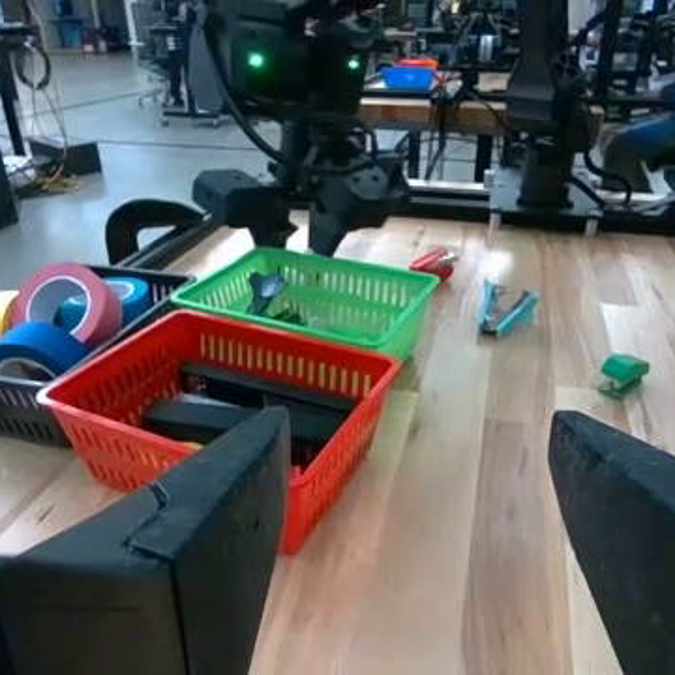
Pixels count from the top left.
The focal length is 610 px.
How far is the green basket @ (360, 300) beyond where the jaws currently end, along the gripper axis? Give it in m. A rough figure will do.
Along where the gripper points, the separation between its tips and the green basket @ (360, 300) is 0.35 m.
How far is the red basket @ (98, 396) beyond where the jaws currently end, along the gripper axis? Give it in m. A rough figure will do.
Along where the gripper points, the separation between its tips and the red basket @ (98, 396) is 0.21 m.
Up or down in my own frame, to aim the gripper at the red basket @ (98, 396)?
In the tool frame, pointing straight at the red basket @ (98, 396) requires the gripper to move down.
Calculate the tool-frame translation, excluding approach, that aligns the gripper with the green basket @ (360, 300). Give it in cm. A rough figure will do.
To center the green basket @ (360, 300) on the tool axis, the gripper moves 2 cm left and 7 cm down.
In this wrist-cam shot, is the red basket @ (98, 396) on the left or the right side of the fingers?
To center on the red basket @ (98, 396), the arm must translate left.
